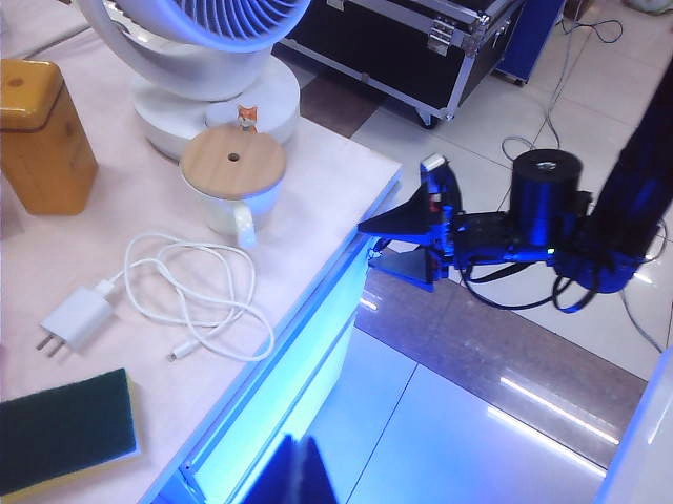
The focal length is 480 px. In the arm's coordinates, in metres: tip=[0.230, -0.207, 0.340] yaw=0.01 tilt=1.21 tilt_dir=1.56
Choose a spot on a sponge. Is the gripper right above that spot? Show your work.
Sponge: pixel (64, 431)
Spot straight below the gripper: below the picture
Error right in the picture ≈ -0.188 m
Error up in the picture ≈ 0.096 m
Picture right, in the arm's axes = (cos(yaw), sin(yaw)) = (cos(0.01), sin(0.01)) = (1.000, 0.010)
Picture up, in the arm's axes = (-sin(yaw), cos(yaw)) = (-0.010, 1.000)
Move = error right × picture right + error up × picture up = -0.188 × (1.000, 0.010) + 0.096 × (-0.010, 1.000) = (-0.189, 0.094) m
Goal = tip + move = (0.230, -0.207) + (-0.189, 0.094) = (0.041, -0.113) m
Length of the move = √((-0.189)² + 0.094²) = 0.211 m
Lined up (within 0.02 m)? 0.211 ≥ 0.02, so no
